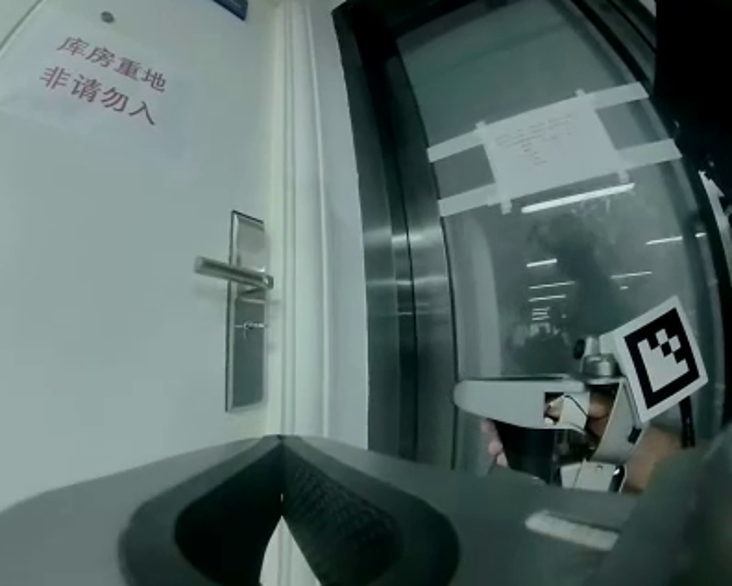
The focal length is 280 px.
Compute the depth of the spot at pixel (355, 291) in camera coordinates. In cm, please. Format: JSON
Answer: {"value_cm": 68}
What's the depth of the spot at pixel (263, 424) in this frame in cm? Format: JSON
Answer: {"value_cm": 42}
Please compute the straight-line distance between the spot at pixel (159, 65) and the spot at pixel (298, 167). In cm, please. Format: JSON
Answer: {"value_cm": 33}
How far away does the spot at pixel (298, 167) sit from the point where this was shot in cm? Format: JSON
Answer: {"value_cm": 54}
